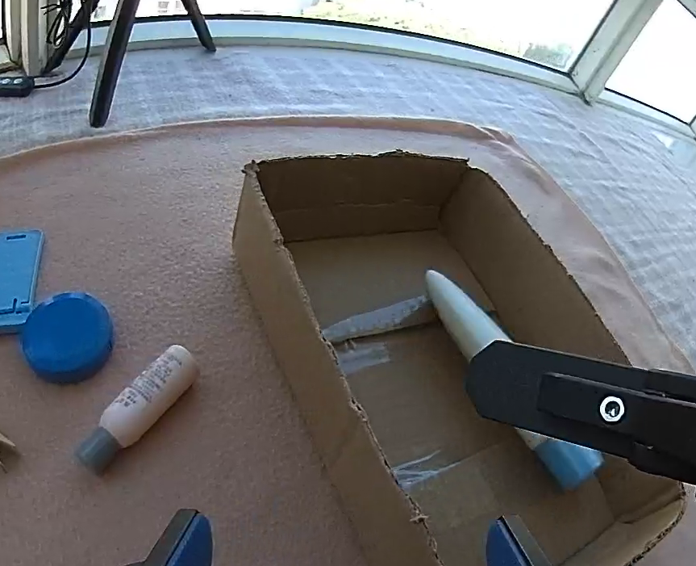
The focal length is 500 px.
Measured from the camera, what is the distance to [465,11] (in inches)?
27.85

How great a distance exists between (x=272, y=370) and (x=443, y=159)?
190 millimetres

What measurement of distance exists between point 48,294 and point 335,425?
189mm

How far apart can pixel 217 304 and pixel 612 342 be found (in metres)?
0.242

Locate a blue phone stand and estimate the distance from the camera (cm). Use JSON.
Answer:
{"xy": [6, 283], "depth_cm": 24.7}

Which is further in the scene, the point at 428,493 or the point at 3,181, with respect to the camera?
the point at 3,181

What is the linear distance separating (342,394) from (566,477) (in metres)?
0.153

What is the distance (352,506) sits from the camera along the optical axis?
0.216 m

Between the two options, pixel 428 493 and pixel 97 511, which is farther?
pixel 428 493

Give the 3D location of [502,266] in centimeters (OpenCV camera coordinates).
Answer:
(10.9, -1.5, 34.5)

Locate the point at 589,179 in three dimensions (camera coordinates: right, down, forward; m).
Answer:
(0.321, -0.152, 0.609)

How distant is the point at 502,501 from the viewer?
250 mm

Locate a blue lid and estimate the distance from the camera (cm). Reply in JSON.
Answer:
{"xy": [67, 337], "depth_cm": 23.0}

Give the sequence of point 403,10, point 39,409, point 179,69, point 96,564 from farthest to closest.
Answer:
point 403,10, point 179,69, point 39,409, point 96,564

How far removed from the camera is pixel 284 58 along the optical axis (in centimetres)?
55.9

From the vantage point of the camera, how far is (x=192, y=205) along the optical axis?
33.8cm

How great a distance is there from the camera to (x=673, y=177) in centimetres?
82.7

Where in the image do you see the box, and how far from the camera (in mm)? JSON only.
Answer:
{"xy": [299, 352], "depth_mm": 236}

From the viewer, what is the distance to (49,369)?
21.6 cm

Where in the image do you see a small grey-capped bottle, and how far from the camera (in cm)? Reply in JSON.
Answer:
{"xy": [142, 404], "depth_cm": 21.3}

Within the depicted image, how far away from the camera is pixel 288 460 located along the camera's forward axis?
235 mm
